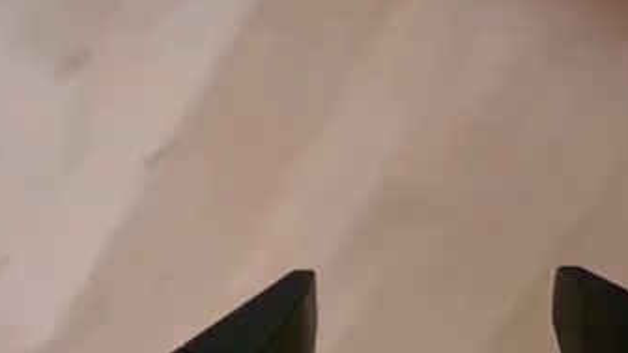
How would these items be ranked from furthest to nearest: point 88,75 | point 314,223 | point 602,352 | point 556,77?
1. point 88,75
2. point 314,223
3. point 556,77
4. point 602,352

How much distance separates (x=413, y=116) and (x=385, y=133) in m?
0.01

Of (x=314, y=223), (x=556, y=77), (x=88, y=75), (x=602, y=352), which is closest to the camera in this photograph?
(x=602, y=352)

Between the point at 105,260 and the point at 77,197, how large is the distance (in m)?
0.03

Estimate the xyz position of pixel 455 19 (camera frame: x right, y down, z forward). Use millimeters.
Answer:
(49, -54, 206)

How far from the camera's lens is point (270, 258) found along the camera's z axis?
0.739 ft

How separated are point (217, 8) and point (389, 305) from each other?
126 mm

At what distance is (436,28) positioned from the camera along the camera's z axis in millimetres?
208

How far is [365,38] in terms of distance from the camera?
21.5cm

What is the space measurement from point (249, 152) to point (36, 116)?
8.9 centimetres

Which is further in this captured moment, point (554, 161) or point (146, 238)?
point (146, 238)

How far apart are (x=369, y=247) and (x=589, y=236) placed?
2.99 inches

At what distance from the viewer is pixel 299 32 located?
8.72 inches

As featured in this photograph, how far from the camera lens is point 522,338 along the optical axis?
0.20m

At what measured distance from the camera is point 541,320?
19.9 centimetres

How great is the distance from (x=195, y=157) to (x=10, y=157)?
0.259 feet

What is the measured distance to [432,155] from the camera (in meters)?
0.21

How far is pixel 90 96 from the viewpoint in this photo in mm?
245

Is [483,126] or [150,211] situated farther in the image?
[150,211]

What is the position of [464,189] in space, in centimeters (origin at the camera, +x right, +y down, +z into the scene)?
(5.2, 0.5, 20.6)

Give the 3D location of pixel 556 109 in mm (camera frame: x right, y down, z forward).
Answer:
(82, -23, 197)

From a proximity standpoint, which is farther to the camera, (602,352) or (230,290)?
(230,290)

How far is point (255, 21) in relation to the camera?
0.23 m
